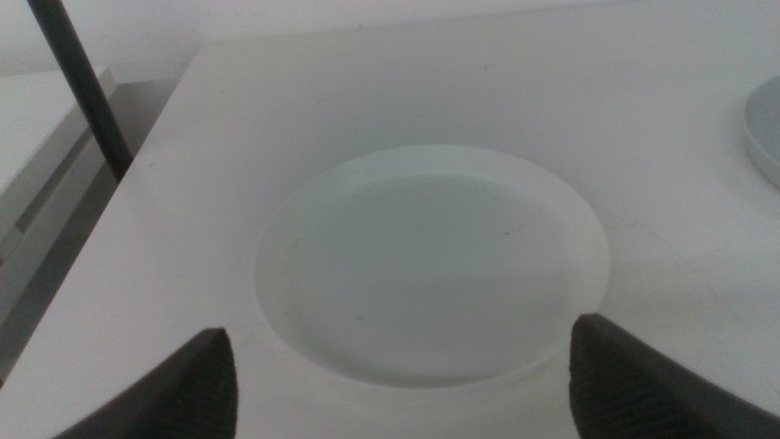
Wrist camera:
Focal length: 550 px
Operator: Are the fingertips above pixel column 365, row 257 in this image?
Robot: no
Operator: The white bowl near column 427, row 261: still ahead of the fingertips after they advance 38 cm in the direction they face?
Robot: no
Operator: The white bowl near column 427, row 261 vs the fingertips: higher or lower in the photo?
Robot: higher
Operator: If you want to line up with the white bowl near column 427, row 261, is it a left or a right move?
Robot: right
